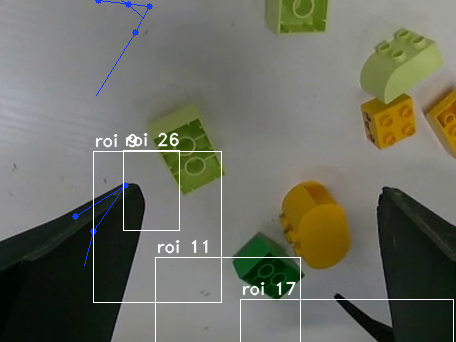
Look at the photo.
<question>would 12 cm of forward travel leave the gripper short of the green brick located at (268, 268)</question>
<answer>No</answer>
